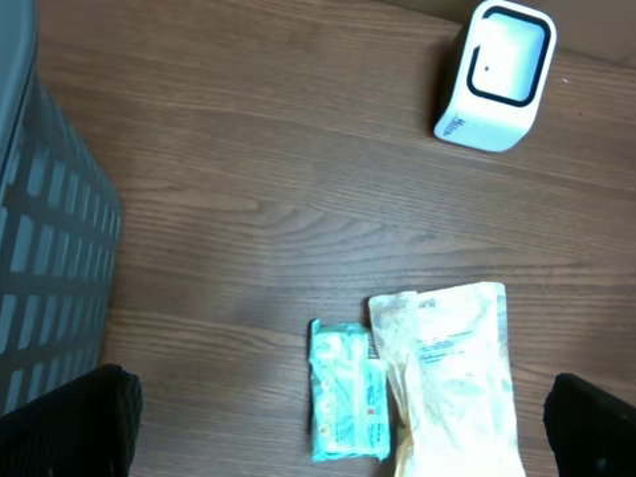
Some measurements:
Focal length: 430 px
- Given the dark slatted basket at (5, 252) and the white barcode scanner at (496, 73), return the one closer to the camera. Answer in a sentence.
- Between the dark slatted basket at (5, 252) and the white barcode scanner at (496, 73), the one more in the foreground is the dark slatted basket.
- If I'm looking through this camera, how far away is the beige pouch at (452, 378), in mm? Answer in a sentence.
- The z-distance from the camera to the beige pouch at (452, 378) is 402 mm.
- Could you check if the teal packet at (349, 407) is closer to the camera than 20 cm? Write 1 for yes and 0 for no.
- 0
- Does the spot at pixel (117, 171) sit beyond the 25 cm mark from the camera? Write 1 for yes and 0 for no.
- 1
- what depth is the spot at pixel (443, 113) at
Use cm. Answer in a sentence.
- In camera coordinates, the spot at pixel (443, 113) has a depth of 43.3 cm.
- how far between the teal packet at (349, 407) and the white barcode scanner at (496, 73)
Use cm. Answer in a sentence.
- The teal packet at (349, 407) and the white barcode scanner at (496, 73) sit about 34.7 cm from each other.
